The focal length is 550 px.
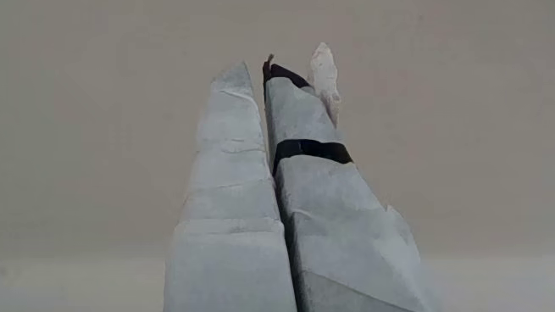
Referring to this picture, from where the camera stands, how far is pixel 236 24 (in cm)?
22.5

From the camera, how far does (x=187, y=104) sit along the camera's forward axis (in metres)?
0.215

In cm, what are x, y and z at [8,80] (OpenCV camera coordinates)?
(-11.0, -3.1, 21.1)

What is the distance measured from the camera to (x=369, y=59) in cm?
22.4

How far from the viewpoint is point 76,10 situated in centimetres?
21.8

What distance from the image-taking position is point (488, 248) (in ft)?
0.714

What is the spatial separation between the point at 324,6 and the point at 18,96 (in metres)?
0.131

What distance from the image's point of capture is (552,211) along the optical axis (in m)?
0.221

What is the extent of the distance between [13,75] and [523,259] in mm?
212

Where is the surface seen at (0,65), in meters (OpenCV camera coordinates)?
(-0.114, -0.037, 0.212)

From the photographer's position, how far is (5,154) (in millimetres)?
209

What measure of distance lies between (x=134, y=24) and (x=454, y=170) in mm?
140

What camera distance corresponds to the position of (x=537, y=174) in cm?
22.2

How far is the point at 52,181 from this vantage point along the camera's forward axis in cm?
21.0

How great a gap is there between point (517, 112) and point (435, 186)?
43 millimetres

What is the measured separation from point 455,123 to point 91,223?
0.484ft

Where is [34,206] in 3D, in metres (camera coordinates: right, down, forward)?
(-0.096, 0.020, 0.210)

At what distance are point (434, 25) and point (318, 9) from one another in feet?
0.156
